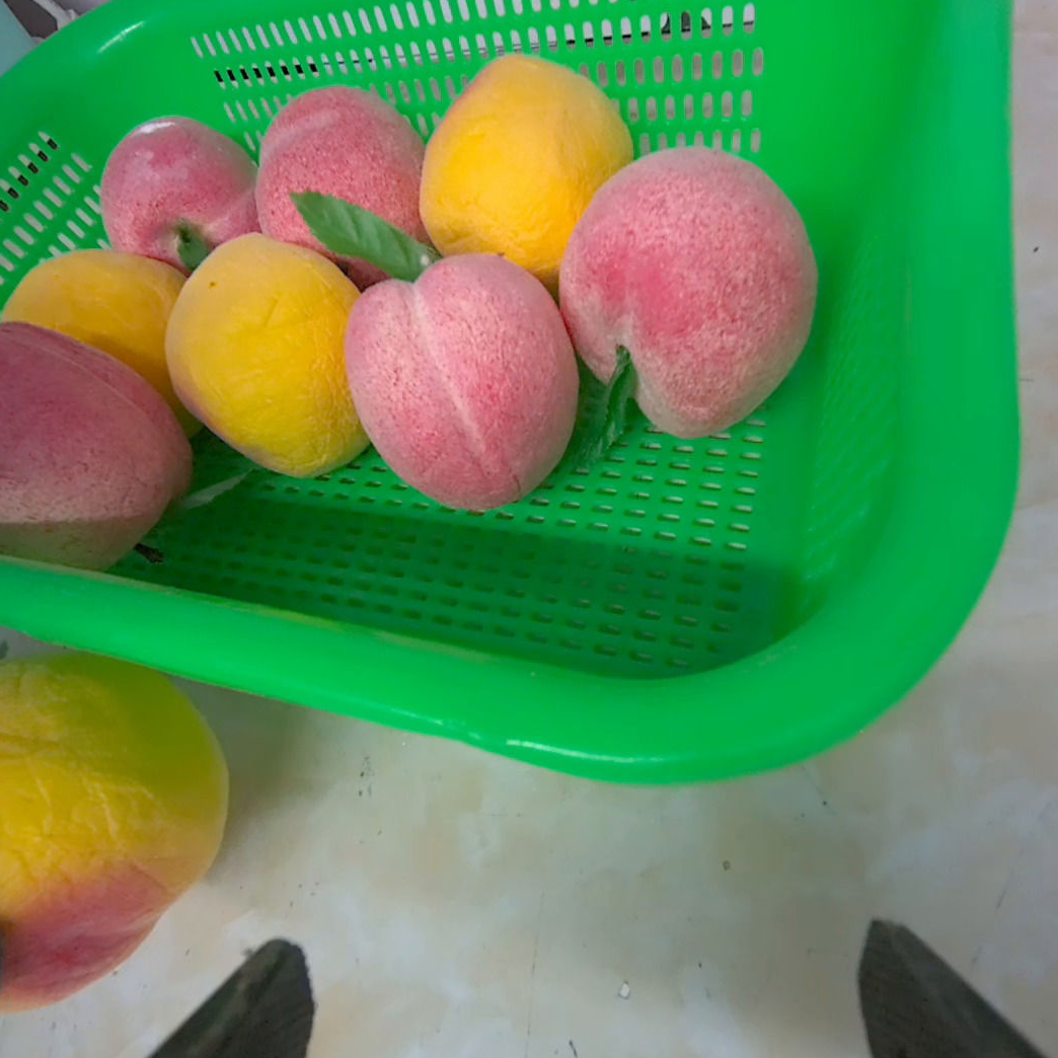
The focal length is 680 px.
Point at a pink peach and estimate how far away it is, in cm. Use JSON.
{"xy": [689, 257], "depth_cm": 19.4}
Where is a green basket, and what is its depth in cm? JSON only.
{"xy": [669, 624], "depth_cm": 22.0}
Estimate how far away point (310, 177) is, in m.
0.247
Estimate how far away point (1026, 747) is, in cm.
18.3
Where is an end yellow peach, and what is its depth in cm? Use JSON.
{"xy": [33, 811], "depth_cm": 15.1}
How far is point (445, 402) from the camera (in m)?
0.198
